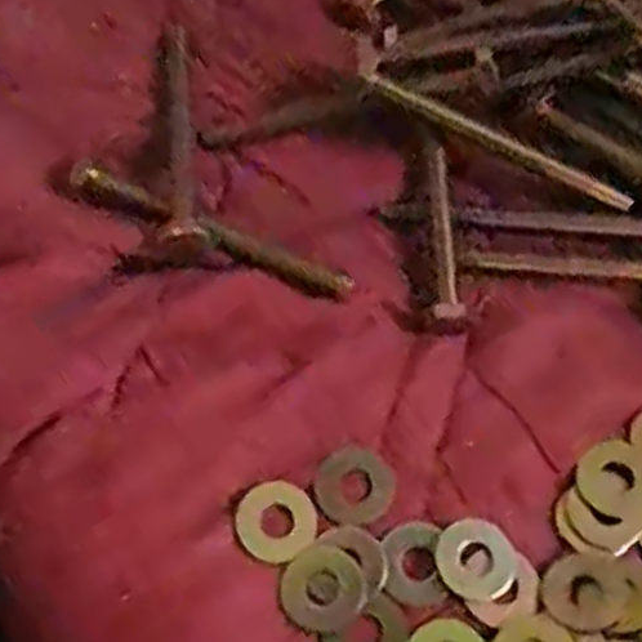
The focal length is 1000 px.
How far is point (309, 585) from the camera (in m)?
0.295
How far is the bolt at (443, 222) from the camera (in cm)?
33.5
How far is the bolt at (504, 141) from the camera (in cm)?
34.1
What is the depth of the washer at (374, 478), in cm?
30.9
